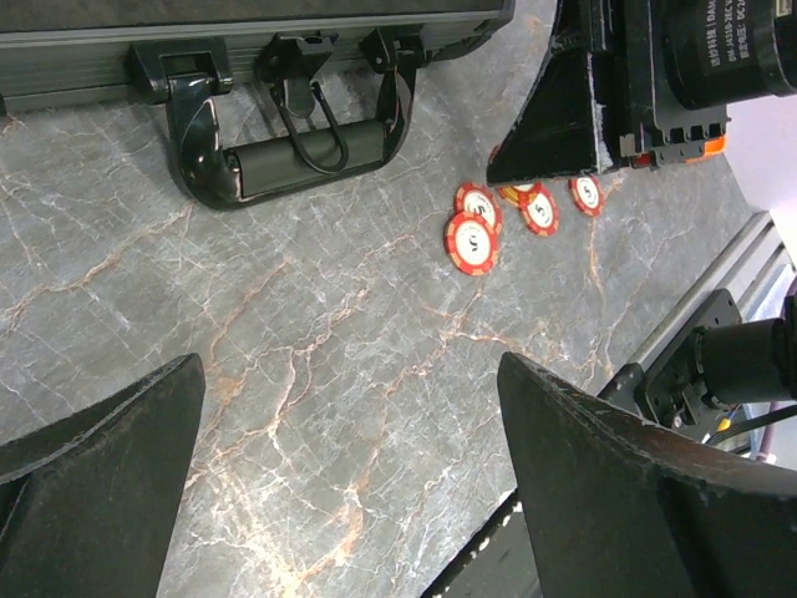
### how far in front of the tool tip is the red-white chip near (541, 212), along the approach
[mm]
207

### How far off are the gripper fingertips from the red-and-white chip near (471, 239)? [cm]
20.3

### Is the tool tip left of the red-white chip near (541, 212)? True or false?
True.

